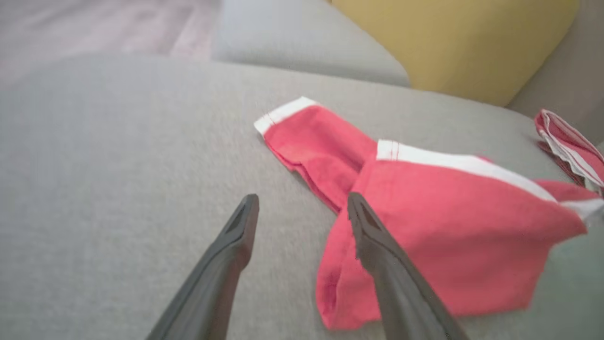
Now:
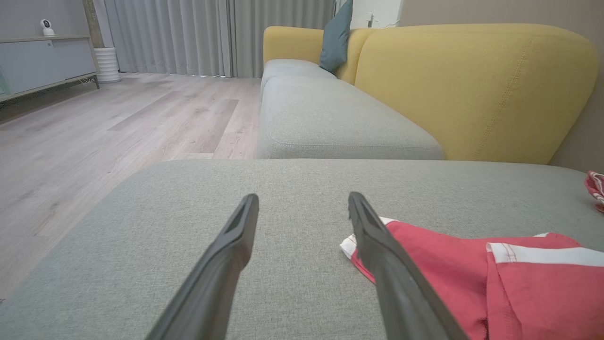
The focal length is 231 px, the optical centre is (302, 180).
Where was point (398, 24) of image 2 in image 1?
out of view
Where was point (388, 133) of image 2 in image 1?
[358, 55]
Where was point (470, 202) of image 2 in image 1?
[428, 121]
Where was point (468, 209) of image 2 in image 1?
[425, 126]
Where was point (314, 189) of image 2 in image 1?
[271, 93]
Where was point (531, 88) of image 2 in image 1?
[507, 20]
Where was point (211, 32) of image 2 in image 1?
out of view
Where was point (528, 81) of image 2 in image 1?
[506, 13]
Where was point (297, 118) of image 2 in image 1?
[261, 25]
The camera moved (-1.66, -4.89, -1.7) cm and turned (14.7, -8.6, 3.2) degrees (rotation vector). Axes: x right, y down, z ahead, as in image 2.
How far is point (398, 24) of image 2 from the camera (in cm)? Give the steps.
In image 1: out of view, so can't triangulate
Depth ≈ 161.5 cm
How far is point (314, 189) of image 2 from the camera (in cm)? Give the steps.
In image 1: (271, 93)
Lens distortion: small
Without the rotation = (271, 93) rotated by (-14.7, 8.6, -3.2) degrees = (304, 157)
Shift in y = 157 - 189 = -32 px
Pixels from centre = 157 - 180 = -23 px
Depth = (focal length × move down - pixels from centre × move ahead) / shift = (231 × (-4.89) - (-23) × (-1.7)) / (-32) = (-1129.59 - 39.1) / (-32) = -1168.69 / (-32) = 36.5 cm
